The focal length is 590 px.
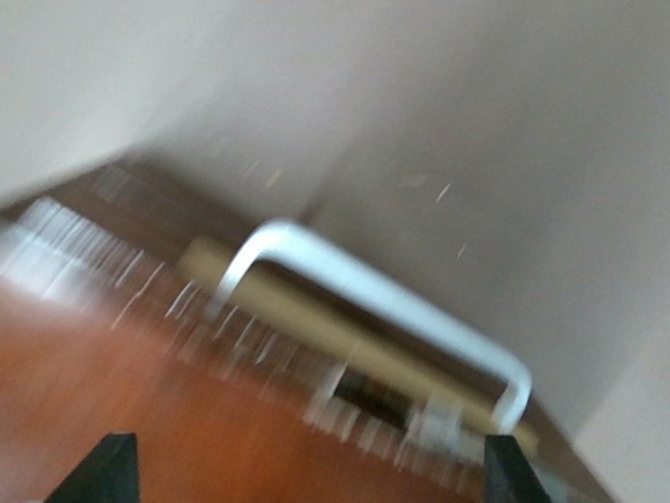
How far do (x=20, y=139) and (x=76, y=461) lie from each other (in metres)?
0.25

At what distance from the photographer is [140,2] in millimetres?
378

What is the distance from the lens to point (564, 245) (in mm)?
450

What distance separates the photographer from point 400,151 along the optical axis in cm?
42.0

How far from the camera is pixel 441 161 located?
1.392 feet

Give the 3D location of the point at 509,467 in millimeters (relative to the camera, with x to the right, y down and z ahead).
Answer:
(38, 47, 130)

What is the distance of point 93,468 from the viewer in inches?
5.32

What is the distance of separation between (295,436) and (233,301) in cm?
6.5

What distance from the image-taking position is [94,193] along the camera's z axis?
283mm

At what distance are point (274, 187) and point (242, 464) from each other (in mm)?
223

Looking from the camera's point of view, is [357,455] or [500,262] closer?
[357,455]

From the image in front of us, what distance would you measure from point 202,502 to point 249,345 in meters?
0.07

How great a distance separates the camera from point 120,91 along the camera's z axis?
39.2 cm

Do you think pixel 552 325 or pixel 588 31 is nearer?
pixel 588 31

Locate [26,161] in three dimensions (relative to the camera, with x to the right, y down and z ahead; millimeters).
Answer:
(-209, -61, 399)

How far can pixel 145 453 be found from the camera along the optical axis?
23.3cm

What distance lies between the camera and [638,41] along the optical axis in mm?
412

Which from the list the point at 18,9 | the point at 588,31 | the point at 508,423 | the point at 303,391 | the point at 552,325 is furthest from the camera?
the point at 552,325

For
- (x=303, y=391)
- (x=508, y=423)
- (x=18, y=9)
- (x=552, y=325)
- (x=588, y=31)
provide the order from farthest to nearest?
(x=552, y=325) > (x=588, y=31) > (x=18, y=9) > (x=508, y=423) > (x=303, y=391)

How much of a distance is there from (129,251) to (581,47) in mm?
341

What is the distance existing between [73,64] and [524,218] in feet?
1.10

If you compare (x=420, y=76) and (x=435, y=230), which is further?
(x=435, y=230)

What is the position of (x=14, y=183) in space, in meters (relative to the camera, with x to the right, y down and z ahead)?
(-0.218, -0.047, 0.403)
